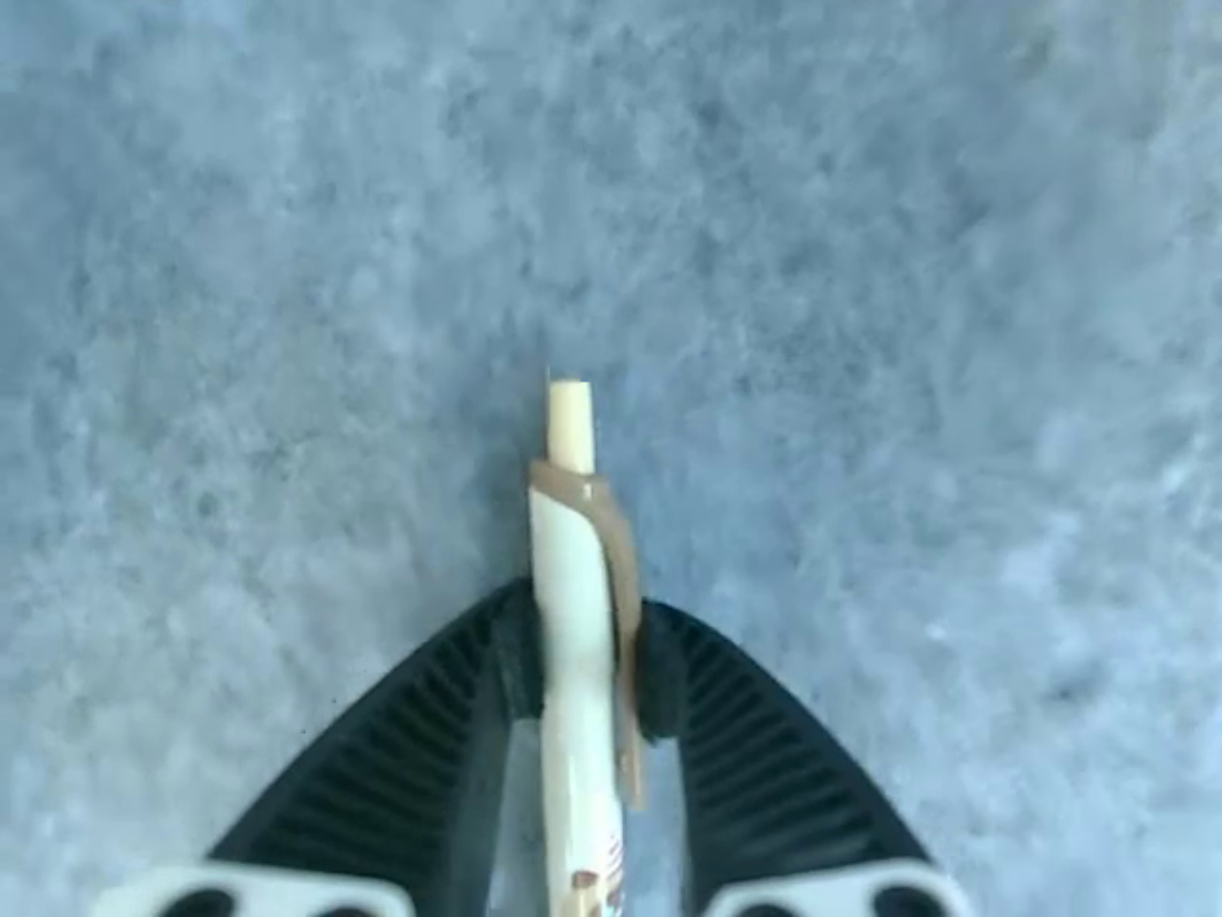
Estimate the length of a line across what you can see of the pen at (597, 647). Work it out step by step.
Physical size ≈ 1.2 cm
Endpoints: (542, 650), (634, 645)
Size in pixels = √((634 − 542)² + (650 − 645)²) = 92 px
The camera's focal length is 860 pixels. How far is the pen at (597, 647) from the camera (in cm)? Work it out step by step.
Distance = focal length × physical size / size in pixels = 860 × 1.2 / 92 = 11.2 cm
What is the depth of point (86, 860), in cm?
11.9
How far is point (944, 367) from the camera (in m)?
0.11
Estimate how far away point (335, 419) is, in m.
0.11
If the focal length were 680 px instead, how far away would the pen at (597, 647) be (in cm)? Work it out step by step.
Distance = focal length × physical size / size in pixels = 680 × 1.2 / 92 = 8.9 cm
